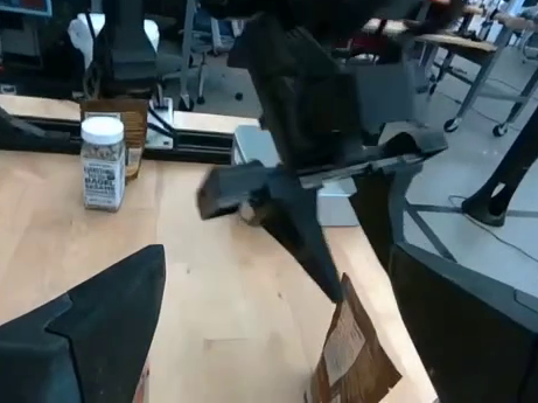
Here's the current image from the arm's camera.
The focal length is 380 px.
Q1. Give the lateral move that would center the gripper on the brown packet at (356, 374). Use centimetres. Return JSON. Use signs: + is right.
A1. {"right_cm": 6.6}

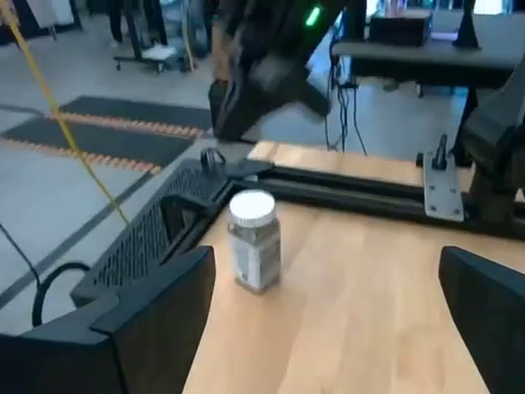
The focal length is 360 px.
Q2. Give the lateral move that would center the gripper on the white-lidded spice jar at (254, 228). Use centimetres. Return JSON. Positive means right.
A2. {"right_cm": -4.8}

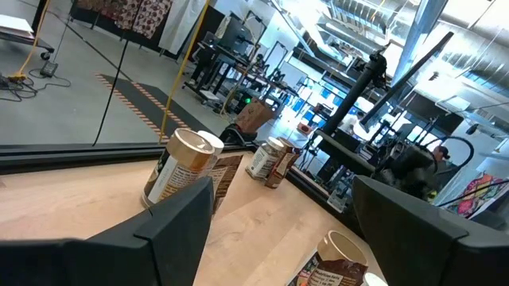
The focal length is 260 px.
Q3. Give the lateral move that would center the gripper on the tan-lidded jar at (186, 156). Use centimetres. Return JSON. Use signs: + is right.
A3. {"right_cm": -9.6}

